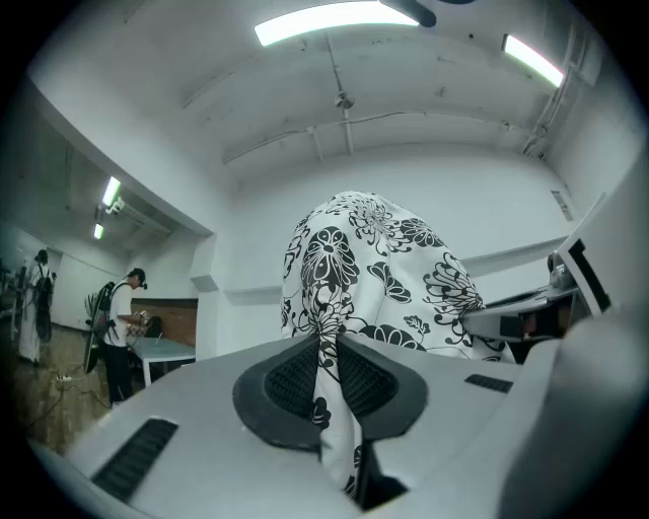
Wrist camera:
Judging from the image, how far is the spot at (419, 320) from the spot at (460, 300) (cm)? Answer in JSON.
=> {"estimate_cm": 6.5}
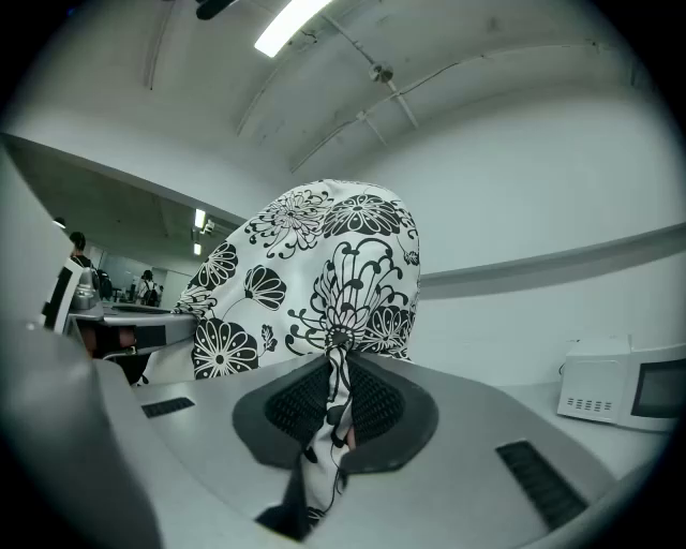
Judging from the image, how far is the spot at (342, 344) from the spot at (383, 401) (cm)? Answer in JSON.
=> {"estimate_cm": 4.5}
